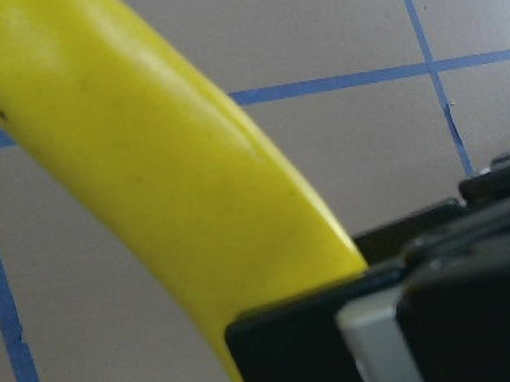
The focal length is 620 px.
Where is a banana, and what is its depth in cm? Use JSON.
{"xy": [148, 144], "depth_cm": 11.4}
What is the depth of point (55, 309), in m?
0.322
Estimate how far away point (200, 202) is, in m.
0.115
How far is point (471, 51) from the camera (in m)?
0.606
